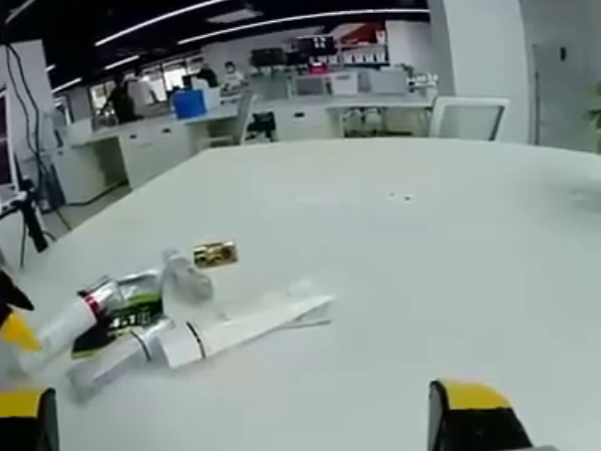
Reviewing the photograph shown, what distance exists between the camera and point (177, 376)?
27.6 cm

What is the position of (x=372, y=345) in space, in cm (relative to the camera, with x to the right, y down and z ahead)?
(7.1, 11.2, 30.2)

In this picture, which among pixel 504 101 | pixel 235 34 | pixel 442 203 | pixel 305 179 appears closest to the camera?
pixel 442 203

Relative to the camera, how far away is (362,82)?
2930mm

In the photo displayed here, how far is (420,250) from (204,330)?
1.003 feet

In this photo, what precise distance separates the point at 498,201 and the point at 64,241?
90.3cm

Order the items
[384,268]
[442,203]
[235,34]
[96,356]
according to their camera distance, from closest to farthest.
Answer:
[96,356] → [384,268] → [442,203] → [235,34]

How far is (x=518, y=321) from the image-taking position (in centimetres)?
29.7

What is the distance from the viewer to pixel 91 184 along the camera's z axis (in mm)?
3319

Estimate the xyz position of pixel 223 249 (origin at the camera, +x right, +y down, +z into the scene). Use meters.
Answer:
(-0.116, 0.036, 0.503)

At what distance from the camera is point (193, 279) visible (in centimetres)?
38.2

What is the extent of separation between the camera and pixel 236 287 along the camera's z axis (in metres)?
0.409

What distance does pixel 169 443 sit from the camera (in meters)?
0.208

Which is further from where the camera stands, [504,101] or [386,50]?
[386,50]

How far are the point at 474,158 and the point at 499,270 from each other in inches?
22.77

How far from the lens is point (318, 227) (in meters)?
0.543

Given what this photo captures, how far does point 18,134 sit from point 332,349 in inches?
178.77

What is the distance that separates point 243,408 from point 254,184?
1.995ft

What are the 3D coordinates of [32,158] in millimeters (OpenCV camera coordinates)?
(-3248, -896, 3127)

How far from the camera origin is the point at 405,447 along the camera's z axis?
0.199m

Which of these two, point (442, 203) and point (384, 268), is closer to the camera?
point (384, 268)

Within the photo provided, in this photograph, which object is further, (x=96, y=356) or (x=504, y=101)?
(x=504, y=101)

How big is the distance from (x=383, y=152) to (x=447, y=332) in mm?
731
